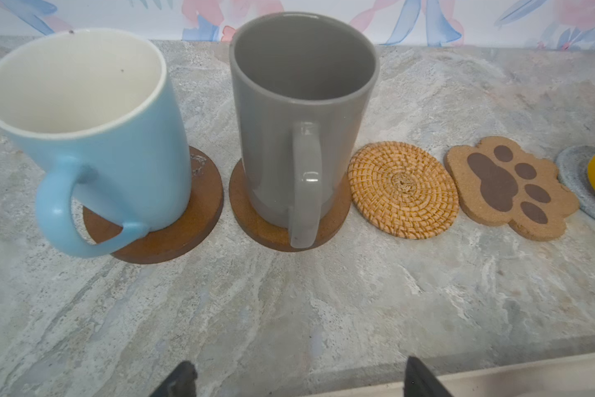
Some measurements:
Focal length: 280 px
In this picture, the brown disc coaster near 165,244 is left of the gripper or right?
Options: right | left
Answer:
left
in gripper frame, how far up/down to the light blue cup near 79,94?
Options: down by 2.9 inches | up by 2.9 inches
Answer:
up by 2.9 inches
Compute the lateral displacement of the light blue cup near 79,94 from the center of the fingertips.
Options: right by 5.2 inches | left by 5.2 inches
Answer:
left by 5.2 inches
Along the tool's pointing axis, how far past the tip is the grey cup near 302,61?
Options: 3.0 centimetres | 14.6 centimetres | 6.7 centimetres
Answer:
14.6 centimetres
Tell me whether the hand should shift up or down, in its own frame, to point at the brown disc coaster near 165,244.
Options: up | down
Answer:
down
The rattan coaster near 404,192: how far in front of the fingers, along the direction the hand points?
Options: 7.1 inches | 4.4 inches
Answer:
7.1 inches
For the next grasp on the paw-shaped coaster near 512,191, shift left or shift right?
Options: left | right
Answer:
right
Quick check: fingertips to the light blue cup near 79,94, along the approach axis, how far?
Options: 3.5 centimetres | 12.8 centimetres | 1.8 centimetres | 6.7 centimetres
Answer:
12.8 centimetres
